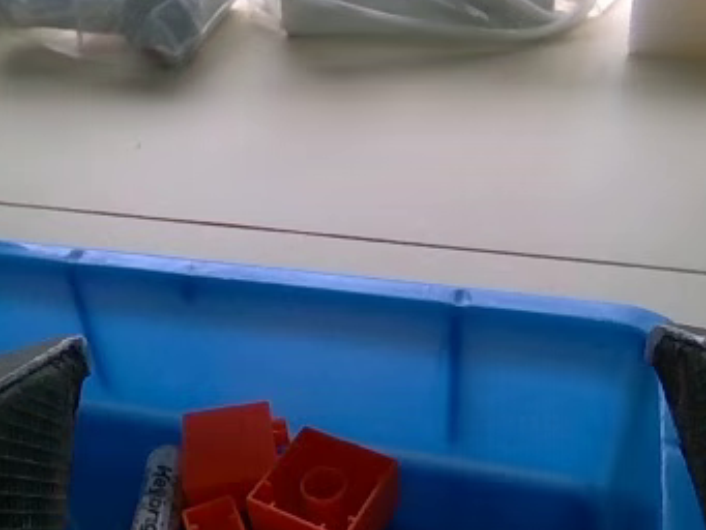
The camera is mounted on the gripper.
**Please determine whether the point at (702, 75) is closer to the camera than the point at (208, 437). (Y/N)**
N

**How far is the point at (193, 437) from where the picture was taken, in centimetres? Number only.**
22.9

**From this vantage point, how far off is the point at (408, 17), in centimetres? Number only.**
49.0

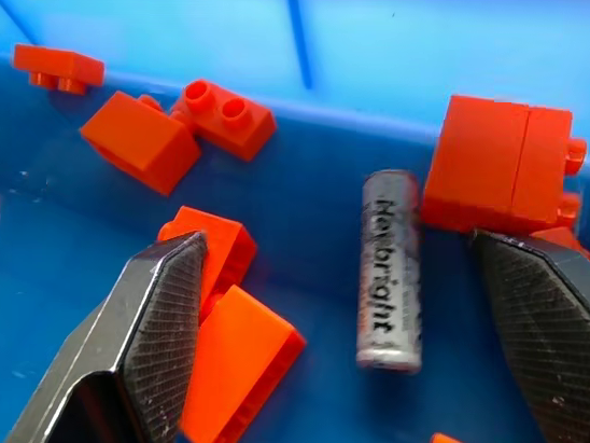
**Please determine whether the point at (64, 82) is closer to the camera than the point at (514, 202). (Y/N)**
N

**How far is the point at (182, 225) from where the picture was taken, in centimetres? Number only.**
11.0

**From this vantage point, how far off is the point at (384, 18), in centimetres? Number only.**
10.3

